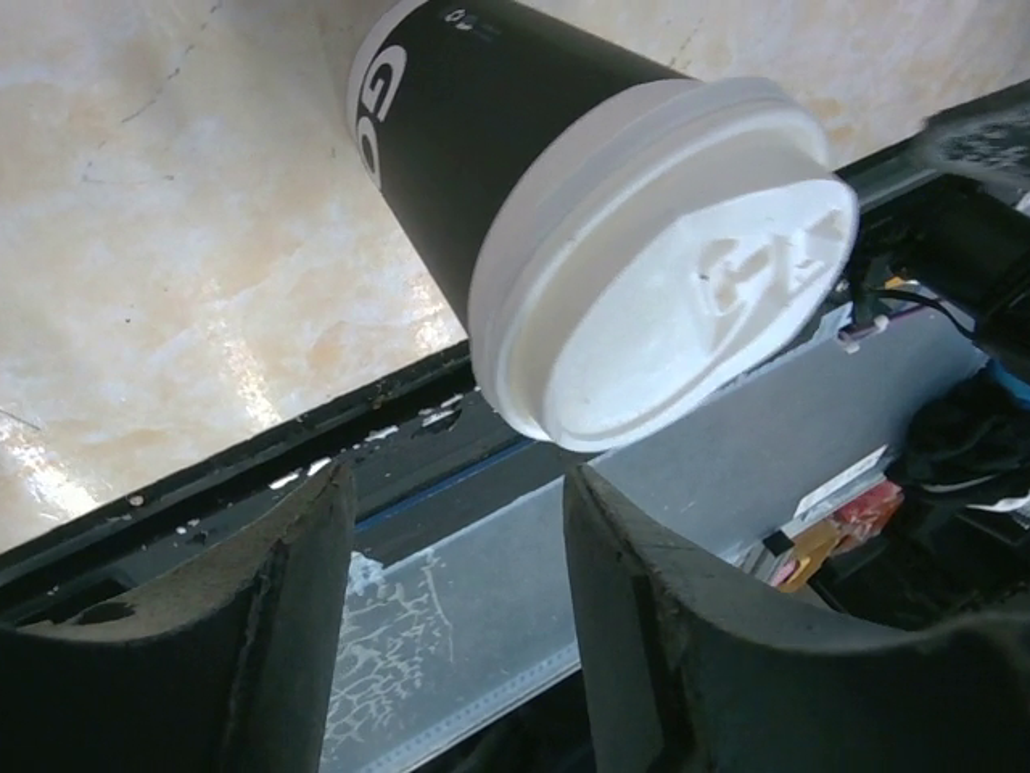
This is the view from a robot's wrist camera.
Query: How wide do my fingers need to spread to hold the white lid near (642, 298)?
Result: 80 millimetres.
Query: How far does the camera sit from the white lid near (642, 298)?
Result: 127 millimetres.
